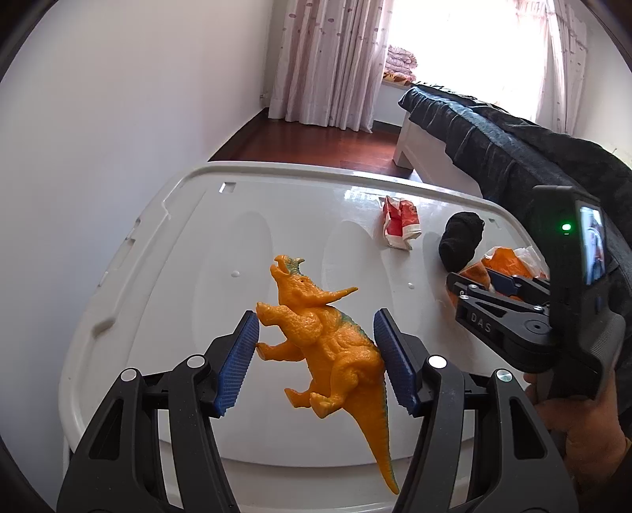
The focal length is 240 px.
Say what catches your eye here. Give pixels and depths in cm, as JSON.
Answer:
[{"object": "white plastic lid", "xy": [177, 276], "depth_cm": 20.6}, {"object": "orange toy dinosaur", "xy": [327, 339], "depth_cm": 9.9}]

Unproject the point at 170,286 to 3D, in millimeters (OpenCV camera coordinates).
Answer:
(-138, 28, 196)

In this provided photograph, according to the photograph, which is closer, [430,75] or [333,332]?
[333,332]

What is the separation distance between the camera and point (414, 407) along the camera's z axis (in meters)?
0.060

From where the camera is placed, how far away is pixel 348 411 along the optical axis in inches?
3.32

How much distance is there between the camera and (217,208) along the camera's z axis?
0.281 metres

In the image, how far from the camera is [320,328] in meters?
0.102

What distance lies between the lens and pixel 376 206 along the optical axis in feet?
1.074

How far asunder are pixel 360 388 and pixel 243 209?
252mm

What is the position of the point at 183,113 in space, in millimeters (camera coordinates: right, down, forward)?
(-460, -489, 633)

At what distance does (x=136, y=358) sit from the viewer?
143 millimetres

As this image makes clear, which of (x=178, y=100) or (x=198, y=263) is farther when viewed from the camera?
(x=178, y=100)

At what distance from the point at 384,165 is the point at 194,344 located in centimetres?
140.3

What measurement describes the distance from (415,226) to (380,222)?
5.6 centimetres

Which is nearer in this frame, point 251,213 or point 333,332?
point 333,332

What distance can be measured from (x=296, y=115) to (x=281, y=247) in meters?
1.758

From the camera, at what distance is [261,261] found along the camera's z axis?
0.235 m

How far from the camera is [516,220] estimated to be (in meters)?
0.375
